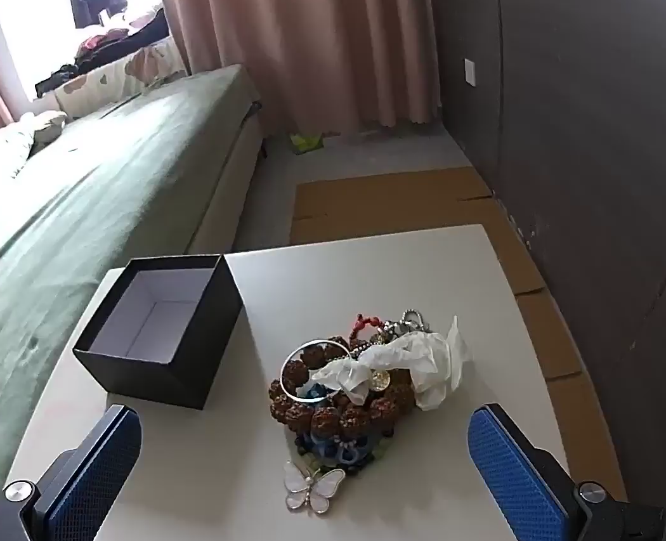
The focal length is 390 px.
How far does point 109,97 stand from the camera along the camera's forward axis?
1.548 meters

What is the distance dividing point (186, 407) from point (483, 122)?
1264mm

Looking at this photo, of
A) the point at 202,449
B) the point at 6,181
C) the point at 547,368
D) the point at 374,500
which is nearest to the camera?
the point at 374,500

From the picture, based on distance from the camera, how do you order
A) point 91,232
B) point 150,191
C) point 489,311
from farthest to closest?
point 150,191 > point 91,232 > point 489,311

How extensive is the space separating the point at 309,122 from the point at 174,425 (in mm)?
1591

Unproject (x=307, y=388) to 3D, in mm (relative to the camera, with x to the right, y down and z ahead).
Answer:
(-17, 81, 261)

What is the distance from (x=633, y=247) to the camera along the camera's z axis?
0.522m

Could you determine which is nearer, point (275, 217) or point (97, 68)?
point (275, 217)

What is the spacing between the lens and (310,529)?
196 millimetres

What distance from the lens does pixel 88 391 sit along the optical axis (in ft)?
0.967

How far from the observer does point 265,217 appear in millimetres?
1326

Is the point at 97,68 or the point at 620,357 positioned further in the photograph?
the point at 97,68

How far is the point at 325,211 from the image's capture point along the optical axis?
129.8cm

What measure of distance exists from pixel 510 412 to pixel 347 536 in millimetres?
132

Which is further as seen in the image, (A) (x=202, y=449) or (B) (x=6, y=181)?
(B) (x=6, y=181)

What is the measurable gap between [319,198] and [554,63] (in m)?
0.907

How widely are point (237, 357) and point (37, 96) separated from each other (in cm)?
217.7

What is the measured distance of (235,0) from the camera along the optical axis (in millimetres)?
1294

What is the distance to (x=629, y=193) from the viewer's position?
0.512 meters

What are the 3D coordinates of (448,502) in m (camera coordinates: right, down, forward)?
(0.071, 0.136, 0.196)

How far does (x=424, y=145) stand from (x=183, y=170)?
1123 mm

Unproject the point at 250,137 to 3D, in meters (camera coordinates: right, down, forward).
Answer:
(-0.308, -0.511, 1.413)

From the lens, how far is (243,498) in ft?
0.709
